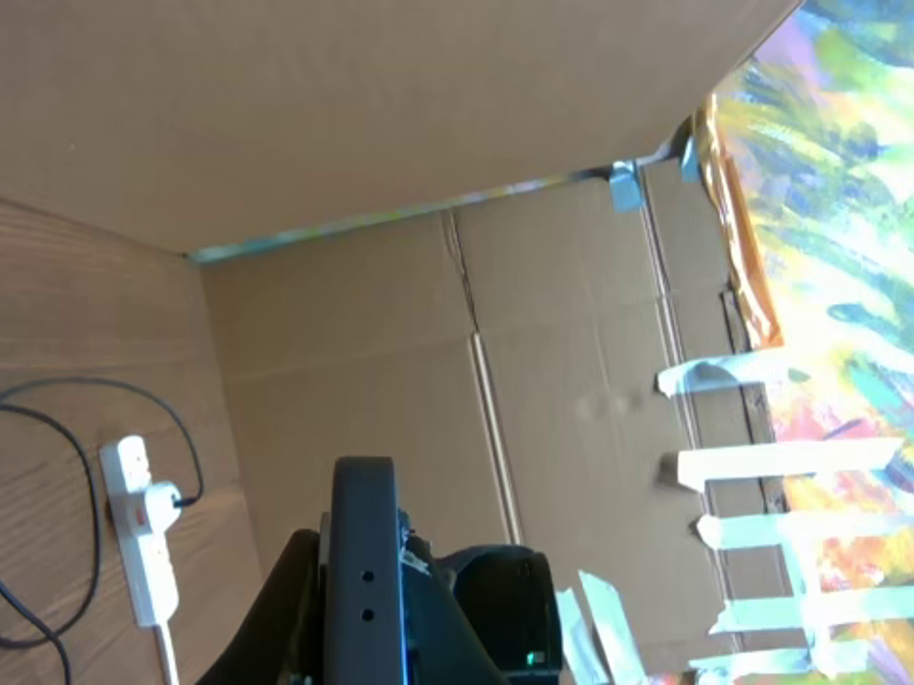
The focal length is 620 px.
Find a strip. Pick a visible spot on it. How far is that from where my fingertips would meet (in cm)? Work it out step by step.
Where the fingertips would meet: at (360, 562), depth ≈ 9.5 cm
Strip: at (836, 455), depth ≈ 94.6 cm
Forward = object depth - fingertip depth = 94.6 - 9.5 = 85.1 cm
Right of the fingertips ≈ 72.7 cm
Down from the fingertips ≈ 14.0 cm
Total distance = √(forward² + right² + down²) = √(85.1² + 72.7² + 14.0²) = 112.8 cm
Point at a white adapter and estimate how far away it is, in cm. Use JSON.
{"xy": [143, 501], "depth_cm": 64.9}
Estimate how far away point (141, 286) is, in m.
0.840
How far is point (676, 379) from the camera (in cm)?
97.3
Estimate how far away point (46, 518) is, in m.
0.561
